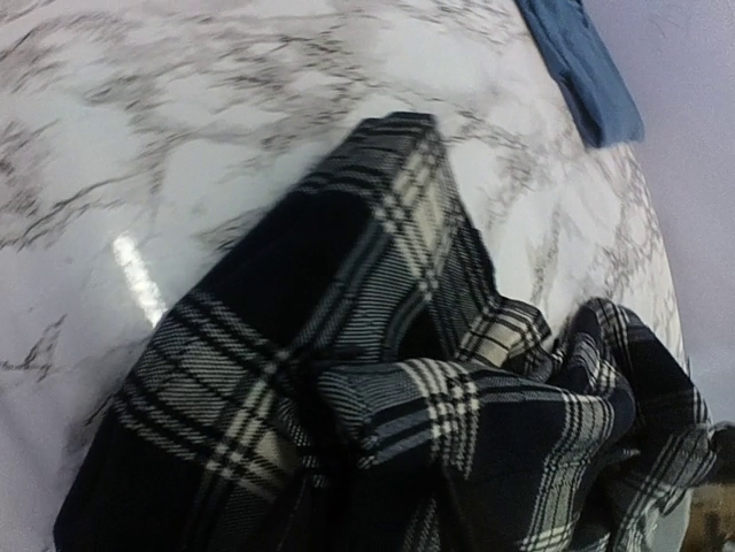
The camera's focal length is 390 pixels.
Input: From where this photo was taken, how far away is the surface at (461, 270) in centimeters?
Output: 14.6
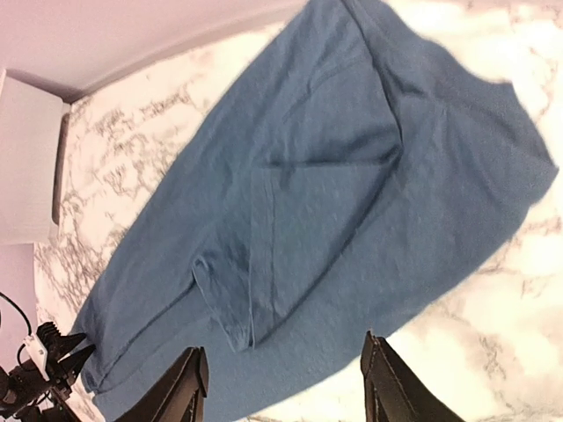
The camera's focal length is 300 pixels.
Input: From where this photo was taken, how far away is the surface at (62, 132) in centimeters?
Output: 52.4
